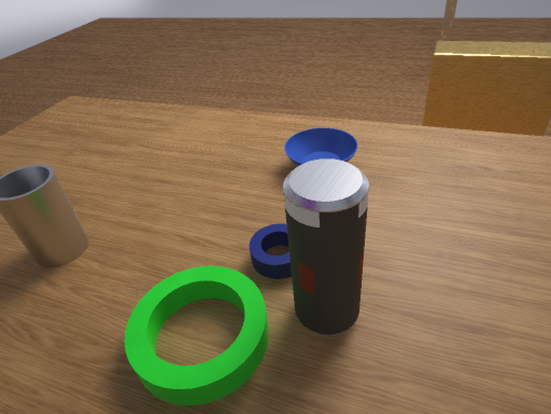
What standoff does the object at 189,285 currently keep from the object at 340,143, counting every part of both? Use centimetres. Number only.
16.5

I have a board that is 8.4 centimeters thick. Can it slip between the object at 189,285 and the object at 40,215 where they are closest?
yes

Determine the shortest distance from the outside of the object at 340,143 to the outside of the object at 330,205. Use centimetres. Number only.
14.6

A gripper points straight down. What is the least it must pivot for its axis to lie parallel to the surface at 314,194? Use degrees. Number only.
89

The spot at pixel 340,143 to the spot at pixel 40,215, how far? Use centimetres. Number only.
34.1

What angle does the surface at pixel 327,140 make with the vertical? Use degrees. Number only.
42

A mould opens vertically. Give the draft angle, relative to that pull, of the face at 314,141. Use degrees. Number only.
42

